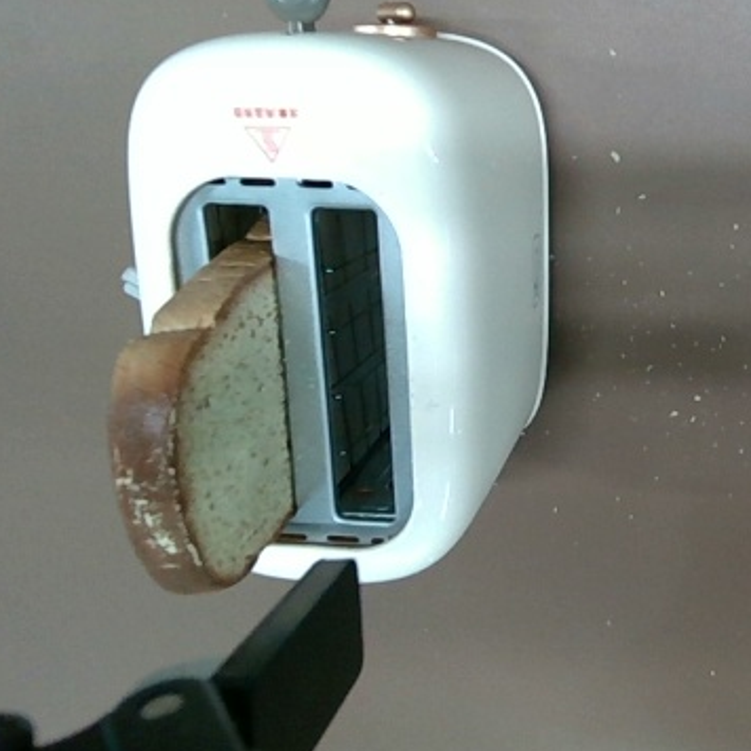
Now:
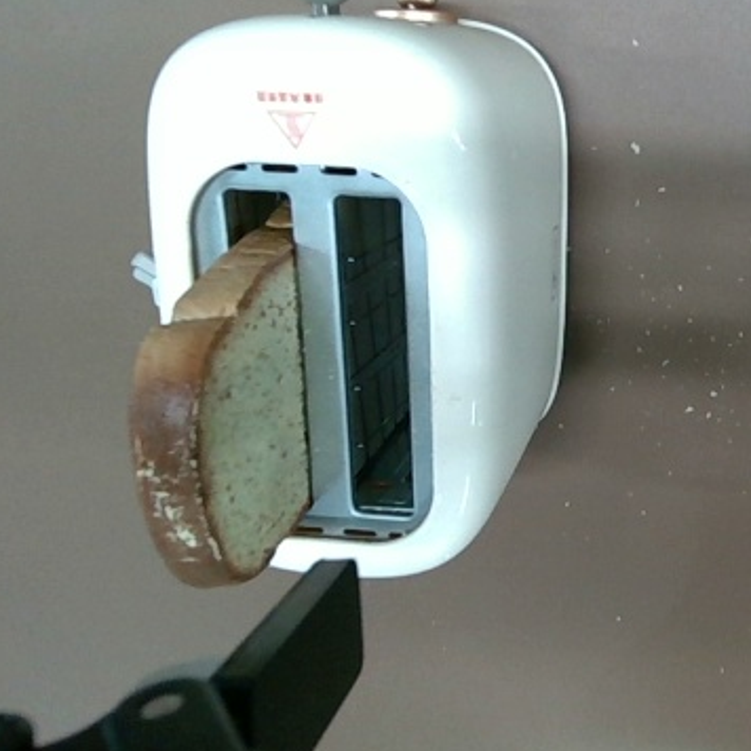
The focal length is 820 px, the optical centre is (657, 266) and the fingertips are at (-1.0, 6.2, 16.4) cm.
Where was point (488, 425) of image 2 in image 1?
[467, 431]
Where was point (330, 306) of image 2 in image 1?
[309, 316]
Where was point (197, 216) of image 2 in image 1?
[177, 230]
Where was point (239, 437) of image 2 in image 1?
[218, 445]
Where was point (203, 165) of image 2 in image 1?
[183, 180]
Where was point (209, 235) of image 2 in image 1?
[190, 248]
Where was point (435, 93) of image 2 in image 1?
[409, 107]
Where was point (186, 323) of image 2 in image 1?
[164, 334]
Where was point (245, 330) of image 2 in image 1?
[224, 340]
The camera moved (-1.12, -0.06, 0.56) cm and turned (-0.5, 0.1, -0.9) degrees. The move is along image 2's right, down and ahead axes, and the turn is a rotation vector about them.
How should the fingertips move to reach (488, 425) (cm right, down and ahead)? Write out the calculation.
Same point in image 1: (467, 431)
Lens distortion: small
Without the rotation = (467, 431) rotated by (0.5, -0.1, 0.9) degrees = (463, 421)
Parallax in x = 463 - 488 = -25 px
Pixels from centre = 463 - 657 = -194 px
Depth = (focal length * move right - pixels from centre * move ahead) / parallax = (820 * (-1.12) - (-194) * 0.56) / (-25) = (-918.4 - (-108.64)) / (-25) = -809.76 / (-25) = 32.4 cm
Right of the camera = (x - centre x) * depth / focal length = (488 - 657) * 32.4 / 820 = -6.7 cm
Down from the camera = (y - centre y) * depth / focal length = (425 - 266) * 32.4 / 820 = 6.3 cm
Offset = (right, down, depth) - fingertips = (-6.7, 6.3, 32.4) - (-1.0, 6.2, 16.4) = (-5.7, 0.1, 16.0) cm
Between the fingers? no
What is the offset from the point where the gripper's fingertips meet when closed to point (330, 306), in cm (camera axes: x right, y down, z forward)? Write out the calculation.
Same point in image 1: (309, 316)
Lens distortion: small
Without the rotation = (309, 316) rotated by (0.5, -0.1, 0.9) degrees = (307, 303)
Parallax in x = 307 - 330 = -23 px
Pixels from centre = 307 - 657 = -350 px
Depth = (focal length * move right - pixels from centre * move ahead) / parallax = (820 * (-1.12) - (-350) * 0.56) / (-23) = (-918.4 - (-196)) / (-23) = -722.4 / (-23) = 31.4 cm
Right of the camera = (x - centre x) * depth / focal length = (330 - 657) * 31.4 / 820 = -12.5 cm
Down from the camera = (y - centre y) * depth / focal length = (306 - 266) * 31.4 / 820 = 1.5 cm
Offset = (right, down, depth) - fingertips = (-12.5, 1.5, 31.4) - (-1.0, 6.2, 16.4) = (-11.5, -4.7, 15.0) cm
Between the fingers? no
